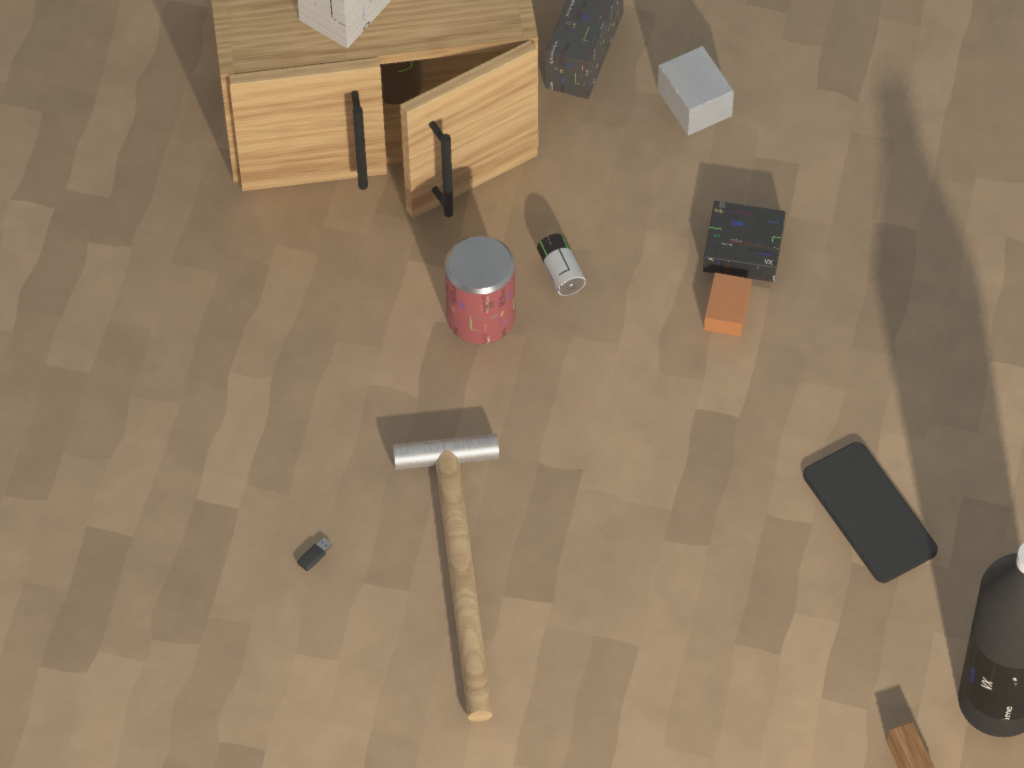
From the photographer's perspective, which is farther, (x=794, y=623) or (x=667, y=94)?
(x=667, y=94)

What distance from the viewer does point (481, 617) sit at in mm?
4018

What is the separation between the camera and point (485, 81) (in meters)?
4.129

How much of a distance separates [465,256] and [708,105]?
36.4 centimetres

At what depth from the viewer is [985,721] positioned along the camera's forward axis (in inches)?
154.50

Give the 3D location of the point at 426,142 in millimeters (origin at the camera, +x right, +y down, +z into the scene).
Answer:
(-92, -259, 4160)

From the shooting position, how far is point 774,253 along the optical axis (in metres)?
4.208

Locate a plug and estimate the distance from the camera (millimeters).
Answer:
(314, 554), 4049 millimeters

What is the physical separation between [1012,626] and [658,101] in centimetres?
87.7

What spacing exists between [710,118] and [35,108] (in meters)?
0.755

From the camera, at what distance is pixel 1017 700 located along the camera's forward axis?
3.872 metres

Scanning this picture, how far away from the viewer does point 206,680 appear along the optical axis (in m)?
3.984

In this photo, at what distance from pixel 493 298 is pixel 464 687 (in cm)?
42.7

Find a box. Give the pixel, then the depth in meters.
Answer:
(581, 45), 4.302 meters

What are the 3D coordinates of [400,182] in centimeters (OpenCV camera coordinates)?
(-12.3, -22.3, 429.5)

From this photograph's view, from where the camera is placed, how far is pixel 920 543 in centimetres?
405.0

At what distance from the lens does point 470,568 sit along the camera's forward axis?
402.4cm

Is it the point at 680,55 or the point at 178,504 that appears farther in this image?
the point at 680,55
